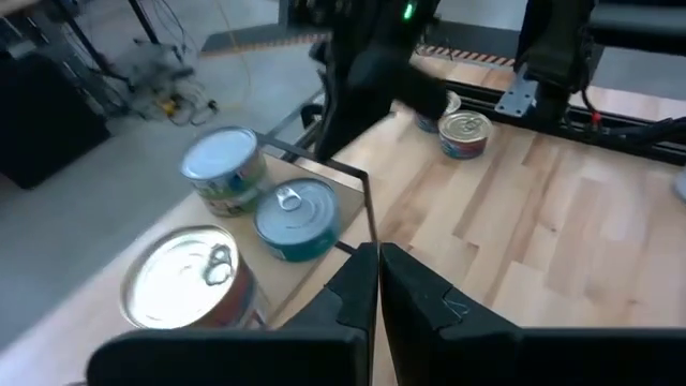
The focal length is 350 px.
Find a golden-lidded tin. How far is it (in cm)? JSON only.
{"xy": [189, 281], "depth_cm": 24.3}
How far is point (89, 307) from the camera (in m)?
0.337
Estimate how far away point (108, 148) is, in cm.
231.7
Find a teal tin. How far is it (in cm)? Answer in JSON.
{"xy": [298, 218], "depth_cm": 33.7}
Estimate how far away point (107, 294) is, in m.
0.344
